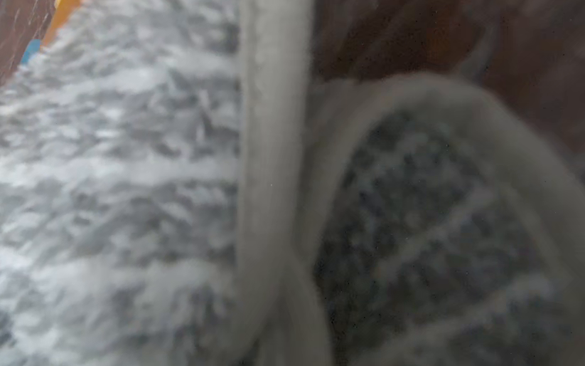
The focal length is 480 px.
For the spot at (49, 10) and the spot at (413, 61), which is farther from the camera?
Answer: The spot at (49, 10).
So how far away from us is the spot at (551, 101) in this picture? [millimetres]
Answer: 88 millimeters.
Let me know the depth of the spot at (551, 34). [millimetres]
Answer: 89 millimeters.
If I'm looking through this camera, how far away is the spot at (468, 1)? [millimetres]
Answer: 96 millimeters.
